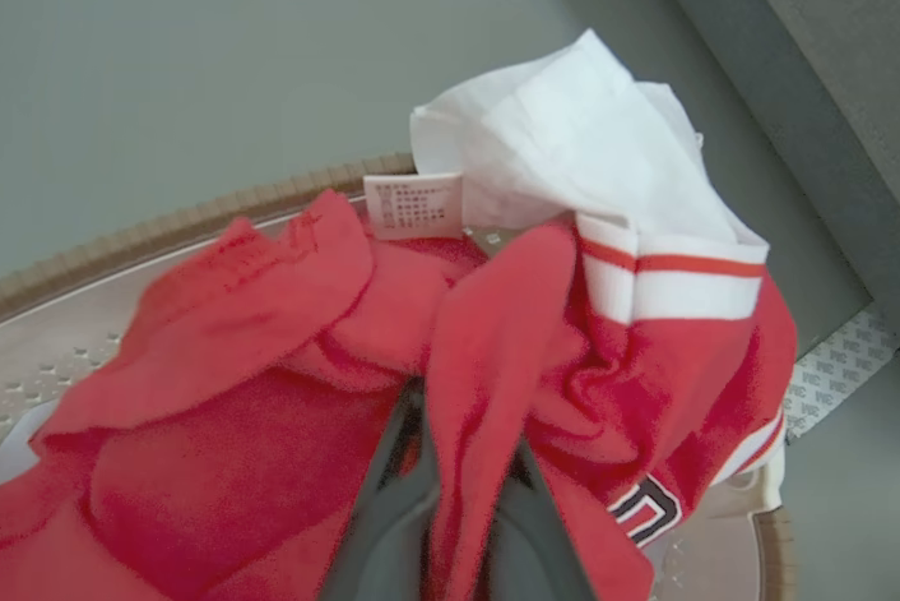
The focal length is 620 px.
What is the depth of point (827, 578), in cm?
38.6
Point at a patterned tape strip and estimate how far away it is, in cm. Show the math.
Location: (841, 368)
Edge pixels: (812, 347), (851, 395)
Size in the image = √((851 − 812)² + (395 − 347)²) = 62 px
Real size ≈ 4.3 cm
Depth = focal length × real size / size in the image = 620 × 4.3 / 62 = 43.0 cm
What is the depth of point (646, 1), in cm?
45.0
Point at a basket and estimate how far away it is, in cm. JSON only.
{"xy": [7, 299], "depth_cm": 19.1}
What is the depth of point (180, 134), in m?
0.36
